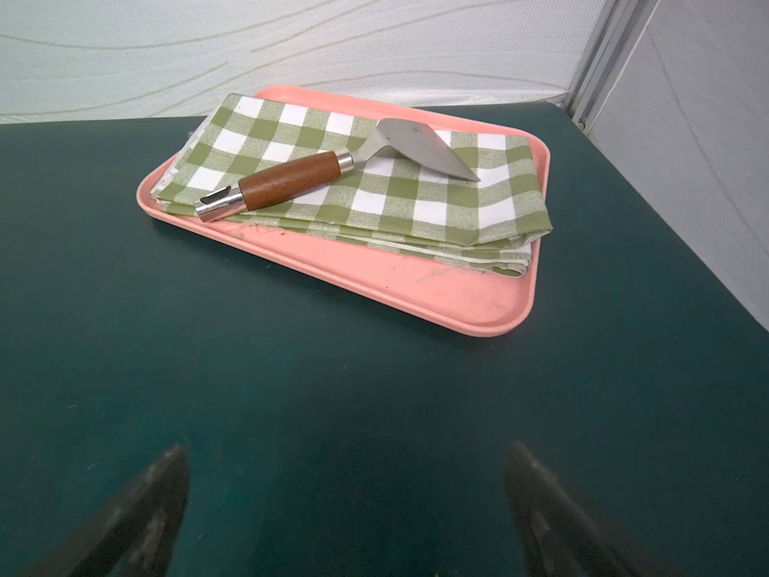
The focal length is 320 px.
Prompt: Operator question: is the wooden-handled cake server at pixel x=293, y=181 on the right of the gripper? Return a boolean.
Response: false

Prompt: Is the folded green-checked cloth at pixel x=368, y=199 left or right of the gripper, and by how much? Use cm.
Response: About 1.8 cm to the right, I think.

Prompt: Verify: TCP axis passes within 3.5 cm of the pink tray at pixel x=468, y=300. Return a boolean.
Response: false

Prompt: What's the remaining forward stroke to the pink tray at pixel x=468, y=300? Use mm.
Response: 122 mm or so.

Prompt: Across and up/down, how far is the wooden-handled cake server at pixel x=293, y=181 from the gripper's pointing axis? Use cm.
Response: Shift 4.3 cm to the left and 3.9 cm up.

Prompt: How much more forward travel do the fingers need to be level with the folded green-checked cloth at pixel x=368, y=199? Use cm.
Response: 20.8 cm more.

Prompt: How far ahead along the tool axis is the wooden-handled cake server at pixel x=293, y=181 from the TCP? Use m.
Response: Approx. 0.204 m.

